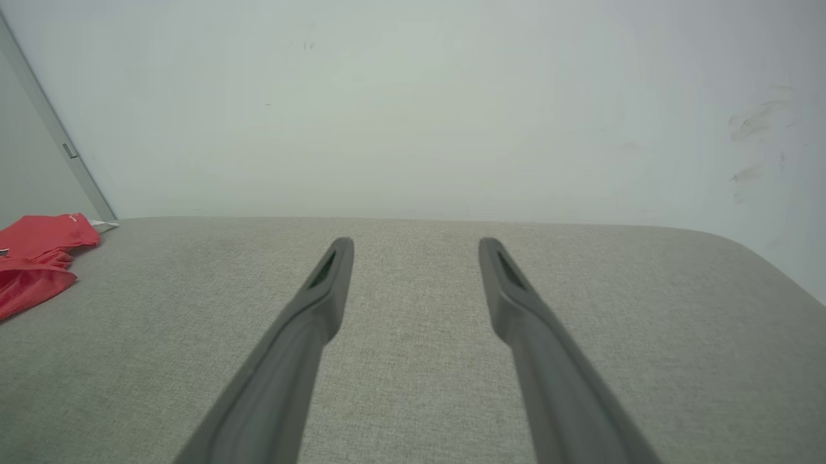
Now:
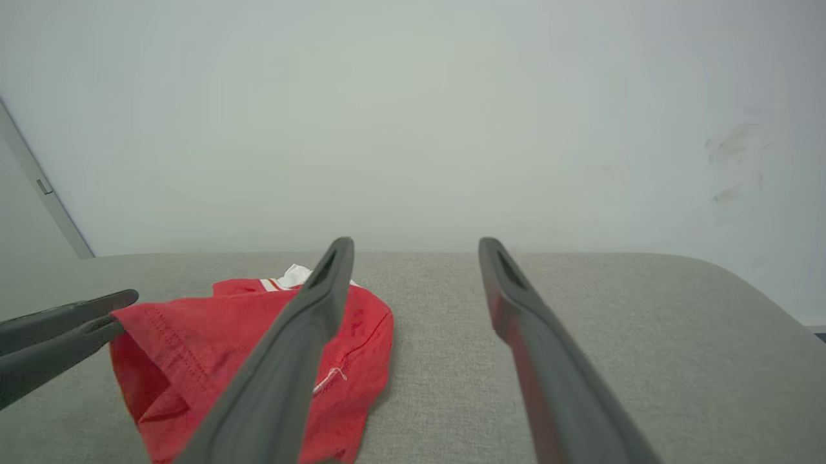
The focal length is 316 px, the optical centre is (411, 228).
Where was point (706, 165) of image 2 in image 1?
[728, 143]
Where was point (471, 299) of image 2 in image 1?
hidden
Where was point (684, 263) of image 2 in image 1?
[700, 236]
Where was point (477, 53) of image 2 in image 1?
[503, 19]
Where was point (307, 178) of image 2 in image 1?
[327, 146]
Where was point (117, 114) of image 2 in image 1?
[140, 77]
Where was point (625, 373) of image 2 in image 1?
[639, 329]
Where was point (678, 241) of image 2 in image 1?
[694, 220]
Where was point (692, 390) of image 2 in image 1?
[704, 346]
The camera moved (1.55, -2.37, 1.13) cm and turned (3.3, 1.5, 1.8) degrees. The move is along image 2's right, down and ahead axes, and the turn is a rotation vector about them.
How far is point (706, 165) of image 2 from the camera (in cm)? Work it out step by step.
In image 1: (728, 143)
Lens distortion: too large to triangulate
Depth ≈ 51.0 cm
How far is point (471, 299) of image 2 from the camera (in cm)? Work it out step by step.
In image 1: hidden, so can't triangulate
Depth ≈ 35.1 cm
